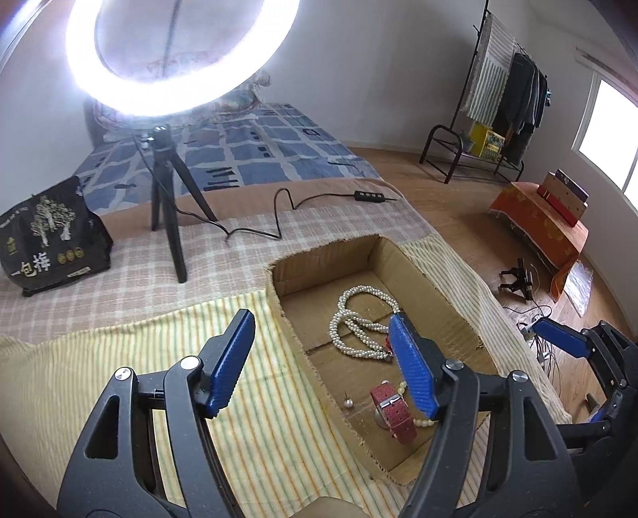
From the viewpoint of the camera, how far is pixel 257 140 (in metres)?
0.74

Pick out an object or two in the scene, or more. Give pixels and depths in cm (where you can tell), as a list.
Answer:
- white pearl necklace (358,330)
- red watch strap (392,413): 16.2 cm
- black tripod (168,207): 26.6 cm
- black snack bag (48,238)
- shallow cardboard box (450,311): 25.5 cm
- loose pearl earring (348,403): 21.4 cm

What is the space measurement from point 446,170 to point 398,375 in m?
2.00

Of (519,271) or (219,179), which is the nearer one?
(219,179)

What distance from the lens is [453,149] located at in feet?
4.93

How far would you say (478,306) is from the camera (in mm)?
334

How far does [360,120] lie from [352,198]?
1.41 meters

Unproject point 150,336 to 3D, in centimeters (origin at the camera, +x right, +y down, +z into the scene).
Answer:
(-19.8, 9.9, 22.4)

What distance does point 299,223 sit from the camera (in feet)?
1.38

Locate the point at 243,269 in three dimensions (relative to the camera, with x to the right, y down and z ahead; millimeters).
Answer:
(-106, 24, 327)

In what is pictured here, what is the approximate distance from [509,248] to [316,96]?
1539 millimetres

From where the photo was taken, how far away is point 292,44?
1053 mm

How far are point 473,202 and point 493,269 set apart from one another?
2.338 ft

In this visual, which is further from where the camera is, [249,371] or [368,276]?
[368,276]

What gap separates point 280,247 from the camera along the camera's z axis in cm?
37.1

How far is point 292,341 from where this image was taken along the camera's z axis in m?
0.22

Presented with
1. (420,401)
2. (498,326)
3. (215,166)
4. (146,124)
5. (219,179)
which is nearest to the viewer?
(420,401)

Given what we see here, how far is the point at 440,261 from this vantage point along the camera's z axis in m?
0.40
